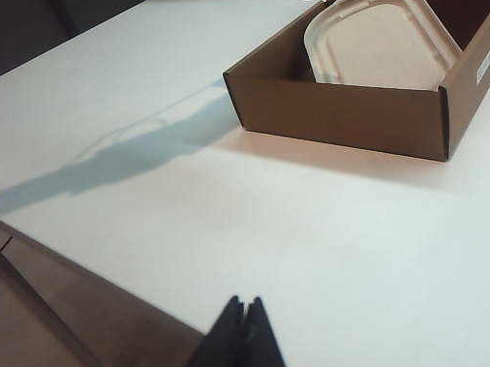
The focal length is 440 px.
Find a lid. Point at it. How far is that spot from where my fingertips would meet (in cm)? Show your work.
Where the fingertips would meet: pixel (247, 315), depth ≈ 9.6 cm
Lid: pixel (381, 36), depth ≈ 43.0 cm
Forward = object depth - fingertip depth = 43.0 - 9.6 = 33.4 cm
Right of the fingertips ≈ 9.9 cm
Down from the fingertips ≈ -14.2 cm
Total distance = √(forward² + right² + down²) = √(33.4² + 9.9² + (-14.2)²) = 37.6 cm
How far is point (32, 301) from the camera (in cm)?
87.4
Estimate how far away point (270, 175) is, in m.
0.365
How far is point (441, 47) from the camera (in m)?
0.392
